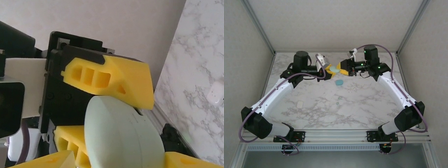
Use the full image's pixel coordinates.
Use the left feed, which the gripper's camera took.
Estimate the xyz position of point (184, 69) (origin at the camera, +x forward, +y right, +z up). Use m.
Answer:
(0.599, 0.227, 0.045)

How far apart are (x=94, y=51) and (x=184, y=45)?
1.826 feet

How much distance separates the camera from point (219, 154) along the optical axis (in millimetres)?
433

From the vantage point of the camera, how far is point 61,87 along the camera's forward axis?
0.16m

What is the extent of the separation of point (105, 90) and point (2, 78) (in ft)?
0.24

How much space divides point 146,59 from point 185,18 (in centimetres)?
21.0

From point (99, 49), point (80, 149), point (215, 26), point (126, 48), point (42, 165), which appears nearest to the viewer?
point (42, 165)

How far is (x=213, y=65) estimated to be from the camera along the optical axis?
1.600 feet

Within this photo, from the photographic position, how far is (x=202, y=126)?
496 mm

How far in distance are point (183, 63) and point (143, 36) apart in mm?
197

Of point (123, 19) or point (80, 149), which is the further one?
point (123, 19)

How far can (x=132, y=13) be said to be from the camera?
677 millimetres

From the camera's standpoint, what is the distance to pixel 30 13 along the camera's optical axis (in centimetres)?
59.9

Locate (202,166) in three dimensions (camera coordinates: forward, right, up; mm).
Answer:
(71, 34, -31)

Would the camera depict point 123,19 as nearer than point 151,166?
No

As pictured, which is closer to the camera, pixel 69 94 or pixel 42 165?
pixel 42 165

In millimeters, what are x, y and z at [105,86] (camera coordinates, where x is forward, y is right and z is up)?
(119, -4, -1)

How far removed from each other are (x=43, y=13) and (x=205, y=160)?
2.040 ft

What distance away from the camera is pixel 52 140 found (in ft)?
0.47

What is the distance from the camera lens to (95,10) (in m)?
0.64

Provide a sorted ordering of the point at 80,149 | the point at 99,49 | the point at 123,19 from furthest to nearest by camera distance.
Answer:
1. the point at 123,19
2. the point at 99,49
3. the point at 80,149

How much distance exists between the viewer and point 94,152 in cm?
9.8

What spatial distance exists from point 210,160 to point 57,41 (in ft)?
1.52
